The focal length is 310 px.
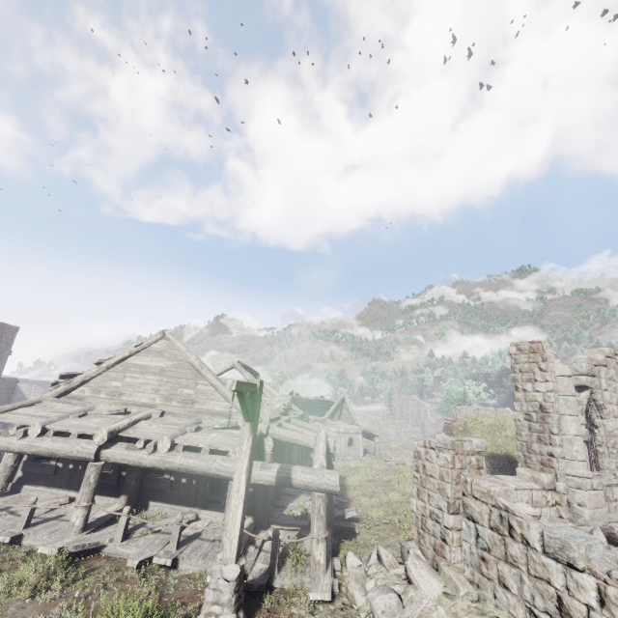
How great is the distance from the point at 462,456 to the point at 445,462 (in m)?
0.48

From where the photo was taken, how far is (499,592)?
21.1ft

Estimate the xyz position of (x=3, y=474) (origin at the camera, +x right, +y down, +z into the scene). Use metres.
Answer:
(-10.66, 5.78, 10.78)

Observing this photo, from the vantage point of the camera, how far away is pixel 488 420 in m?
18.2

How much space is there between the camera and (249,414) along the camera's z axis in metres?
6.74

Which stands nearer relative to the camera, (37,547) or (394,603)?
(394,603)

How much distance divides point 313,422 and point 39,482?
2331cm

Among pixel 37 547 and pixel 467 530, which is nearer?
pixel 467 530

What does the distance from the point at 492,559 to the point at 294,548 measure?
5.29 meters

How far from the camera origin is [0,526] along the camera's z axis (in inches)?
332

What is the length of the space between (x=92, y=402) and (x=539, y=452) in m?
16.2

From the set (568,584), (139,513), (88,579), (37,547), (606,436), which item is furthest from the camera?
(606,436)

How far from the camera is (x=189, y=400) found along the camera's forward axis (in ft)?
38.6

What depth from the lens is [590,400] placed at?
11.9 m

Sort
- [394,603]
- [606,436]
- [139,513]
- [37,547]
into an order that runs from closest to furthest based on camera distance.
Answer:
[394,603] < [37,547] < [139,513] < [606,436]

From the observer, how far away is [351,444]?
112 ft

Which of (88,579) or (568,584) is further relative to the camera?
(88,579)

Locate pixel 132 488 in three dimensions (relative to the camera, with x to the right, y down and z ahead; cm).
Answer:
(-591, 601, 1036)

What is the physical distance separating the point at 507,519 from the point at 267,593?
574cm

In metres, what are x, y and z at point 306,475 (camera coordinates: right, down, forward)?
(-0.07, 4.64, 8.61)

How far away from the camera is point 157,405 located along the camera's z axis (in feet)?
38.9

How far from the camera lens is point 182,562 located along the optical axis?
7.96 metres

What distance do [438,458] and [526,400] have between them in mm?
5075
